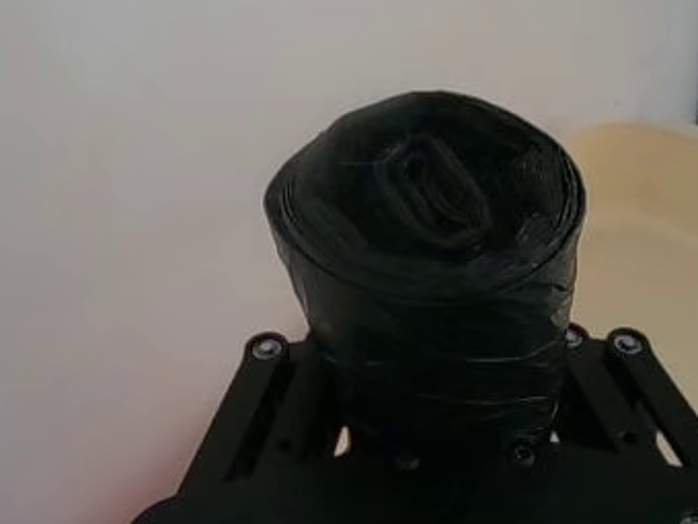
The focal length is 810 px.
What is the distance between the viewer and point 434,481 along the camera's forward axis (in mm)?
116

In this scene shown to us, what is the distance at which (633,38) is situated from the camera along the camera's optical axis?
2.407 ft

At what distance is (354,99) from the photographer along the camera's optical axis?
44.3cm

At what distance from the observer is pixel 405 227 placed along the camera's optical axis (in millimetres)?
117

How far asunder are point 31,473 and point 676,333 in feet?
1.365

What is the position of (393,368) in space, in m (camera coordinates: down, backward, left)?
(0.016, -0.122, -0.007)

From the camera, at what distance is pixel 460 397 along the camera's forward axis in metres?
0.122

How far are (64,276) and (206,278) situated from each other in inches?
3.01

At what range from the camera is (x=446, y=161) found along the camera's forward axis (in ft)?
0.409

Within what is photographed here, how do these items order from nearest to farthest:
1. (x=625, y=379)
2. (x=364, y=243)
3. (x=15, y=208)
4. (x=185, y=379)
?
(x=364, y=243) < (x=625, y=379) < (x=15, y=208) < (x=185, y=379)

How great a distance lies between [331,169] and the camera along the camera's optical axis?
126mm

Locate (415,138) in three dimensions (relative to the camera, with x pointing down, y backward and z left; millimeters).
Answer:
(-20, -128, -11)

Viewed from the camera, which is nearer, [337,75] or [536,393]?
[536,393]

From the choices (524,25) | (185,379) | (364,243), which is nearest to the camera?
(364,243)

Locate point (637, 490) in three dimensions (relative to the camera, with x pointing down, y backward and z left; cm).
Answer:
(3.2, -11.2, -4.1)

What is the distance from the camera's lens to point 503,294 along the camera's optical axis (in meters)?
0.111

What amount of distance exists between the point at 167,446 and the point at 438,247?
32.5cm

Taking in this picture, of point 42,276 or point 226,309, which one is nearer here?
point 42,276

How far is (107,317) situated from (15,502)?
0.265 ft

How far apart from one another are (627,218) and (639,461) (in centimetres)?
58.1

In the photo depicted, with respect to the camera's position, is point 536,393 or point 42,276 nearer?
point 536,393

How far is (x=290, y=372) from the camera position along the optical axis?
0.156m
